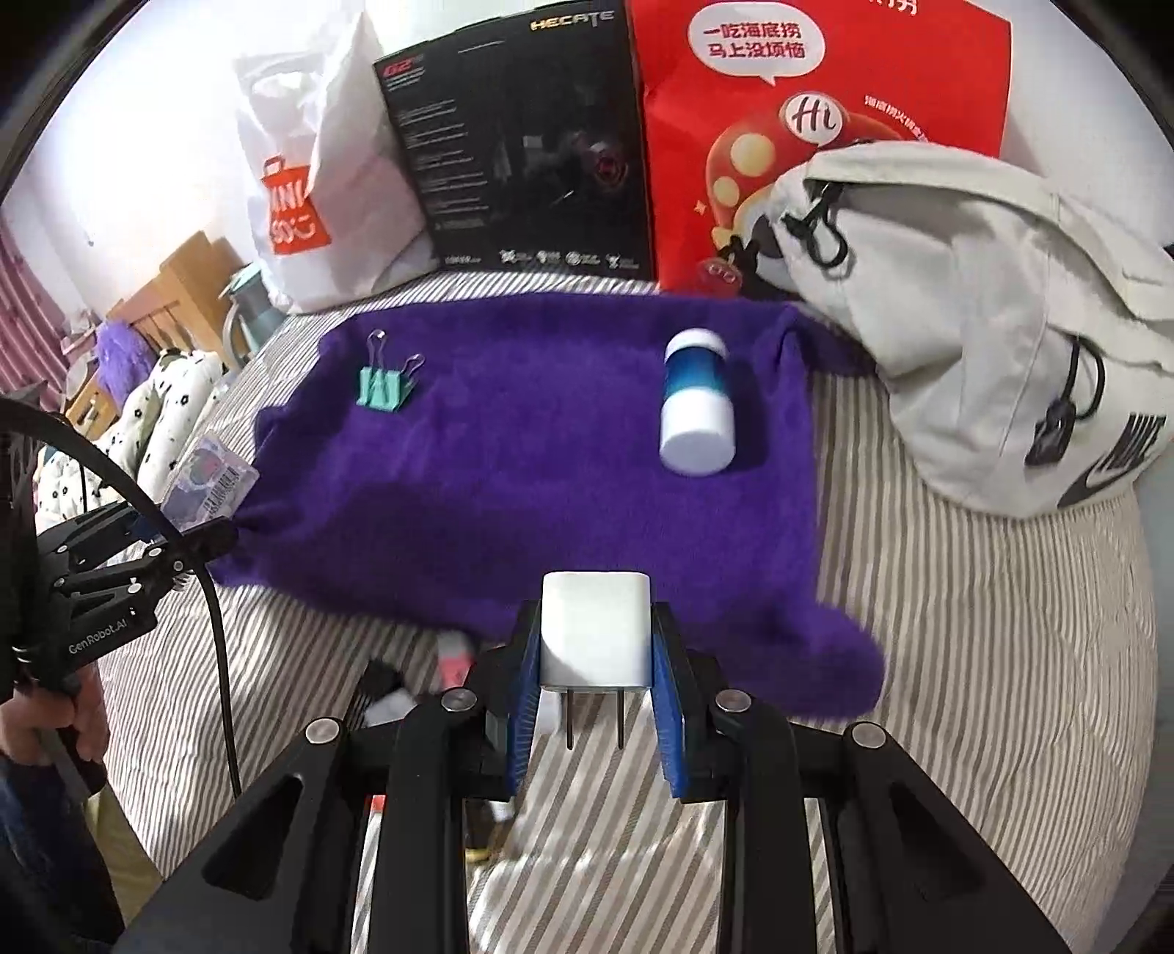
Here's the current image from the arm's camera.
* **the blue-and-white bottle near column 695, row 413 z-depth:** 202 mm
* **the blue-and-white bottle near column 695, row 413_width:** 34 mm
* **d(the blue-and-white bottle near column 695, row 413, the teal binder clip near column 384, row 386):** 209 mm
* **deeper object, the white plug adapter near column 595, row 635 vs the teal binder clip near column 384, row 386:** the teal binder clip
